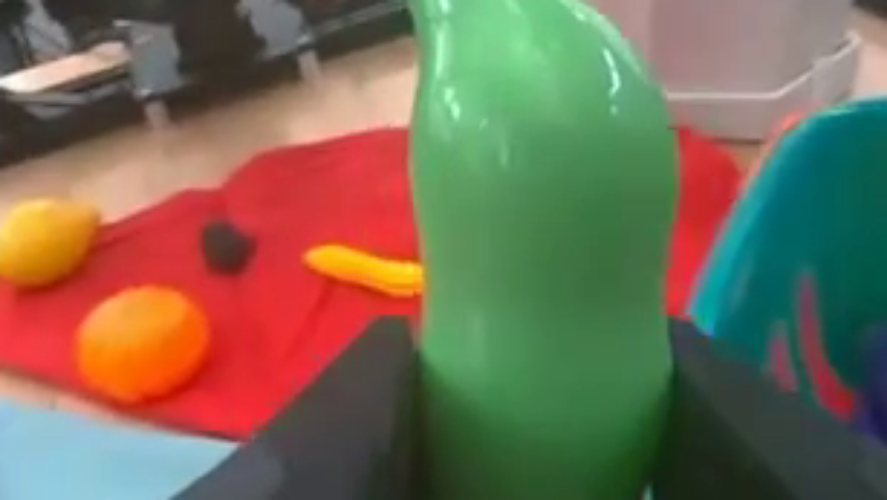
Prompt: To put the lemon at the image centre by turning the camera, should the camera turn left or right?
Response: left

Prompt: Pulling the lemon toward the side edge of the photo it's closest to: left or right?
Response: left

